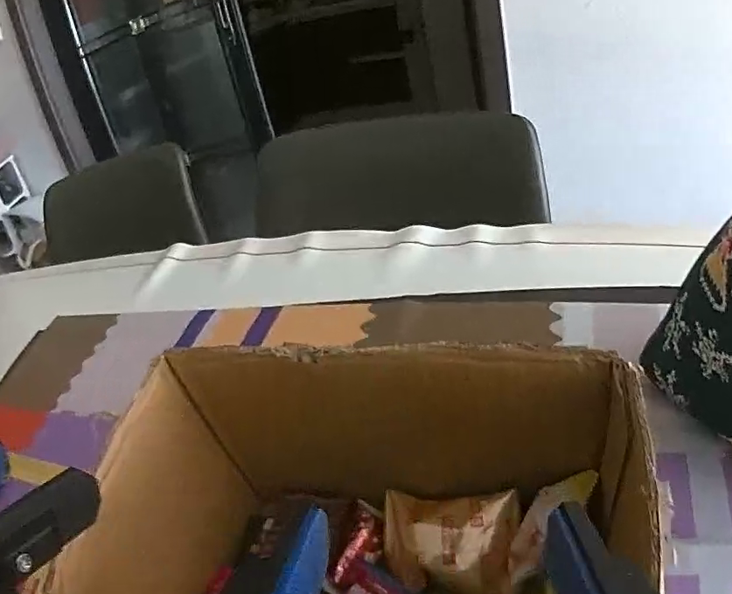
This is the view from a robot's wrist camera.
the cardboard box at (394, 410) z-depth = 25.6 centimeters
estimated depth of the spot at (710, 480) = 28.6 centimeters
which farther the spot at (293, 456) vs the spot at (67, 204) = The spot at (67, 204)
